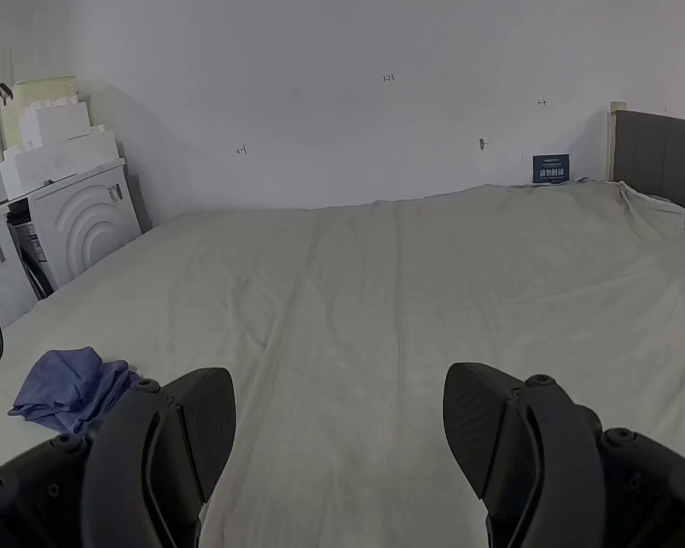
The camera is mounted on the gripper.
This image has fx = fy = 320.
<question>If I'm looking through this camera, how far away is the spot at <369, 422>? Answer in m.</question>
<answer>That's 0.389 metres.</answer>
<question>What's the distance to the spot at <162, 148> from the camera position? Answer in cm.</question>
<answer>About 128.9 centimetres.</answer>
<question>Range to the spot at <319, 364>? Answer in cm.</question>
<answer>49.2 centimetres or so.</answer>
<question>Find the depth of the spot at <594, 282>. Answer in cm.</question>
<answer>It's 51.4 centimetres away.</answer>
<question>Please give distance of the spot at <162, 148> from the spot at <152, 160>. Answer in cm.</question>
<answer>It comes to 9.6 centimetres.</answer>
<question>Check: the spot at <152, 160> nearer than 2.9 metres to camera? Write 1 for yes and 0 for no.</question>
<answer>1</answer>
